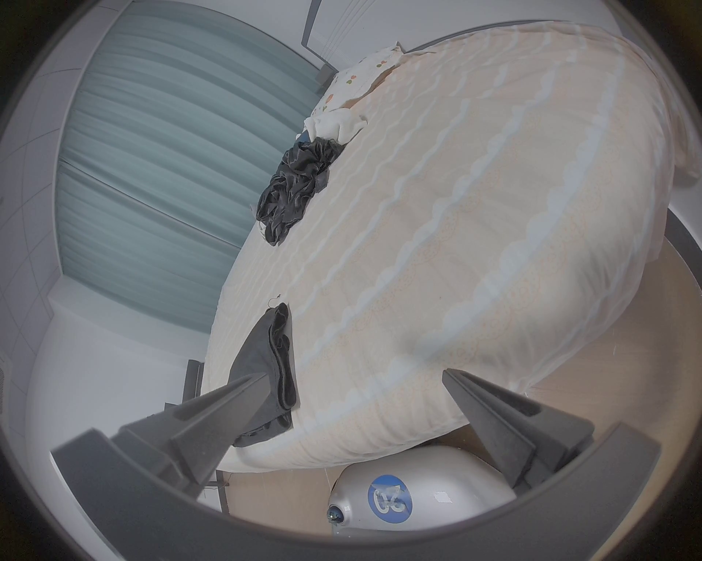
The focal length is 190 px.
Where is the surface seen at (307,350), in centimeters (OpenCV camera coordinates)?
(-5.5, 8.8, 23.2)

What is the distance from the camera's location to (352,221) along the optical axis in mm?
261

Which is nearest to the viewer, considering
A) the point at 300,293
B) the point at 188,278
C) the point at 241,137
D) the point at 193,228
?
the point at 300,293

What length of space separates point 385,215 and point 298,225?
29.1 centimetres

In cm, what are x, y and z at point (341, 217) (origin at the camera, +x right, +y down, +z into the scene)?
(-1.4, -10.1, 29.0)

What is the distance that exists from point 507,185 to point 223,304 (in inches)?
55.02

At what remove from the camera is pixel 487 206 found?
0.396 ft

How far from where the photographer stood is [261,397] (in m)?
0.085

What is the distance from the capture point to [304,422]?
0.191 metres

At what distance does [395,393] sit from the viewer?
0.132 metres

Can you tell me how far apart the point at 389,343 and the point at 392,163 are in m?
0.236

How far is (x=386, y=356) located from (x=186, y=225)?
2.095 m

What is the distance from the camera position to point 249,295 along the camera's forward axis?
0.584 metres

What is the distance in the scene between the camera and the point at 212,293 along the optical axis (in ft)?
6.518

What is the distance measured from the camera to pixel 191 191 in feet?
4.069

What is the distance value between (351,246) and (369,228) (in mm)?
34

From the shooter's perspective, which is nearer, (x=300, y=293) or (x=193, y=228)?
(x=300, y=293)

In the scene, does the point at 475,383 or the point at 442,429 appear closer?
the point at 475,383

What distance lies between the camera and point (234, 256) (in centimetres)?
179.0

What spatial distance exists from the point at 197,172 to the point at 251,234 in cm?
81.3

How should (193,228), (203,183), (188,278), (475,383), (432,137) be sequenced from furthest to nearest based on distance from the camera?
(188,278) → (193,228) → (203,183) → (432,137) → (475,383)

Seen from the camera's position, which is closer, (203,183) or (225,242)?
(203,183)

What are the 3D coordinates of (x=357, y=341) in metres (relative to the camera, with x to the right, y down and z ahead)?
(0.006, 0.057, 0.177)
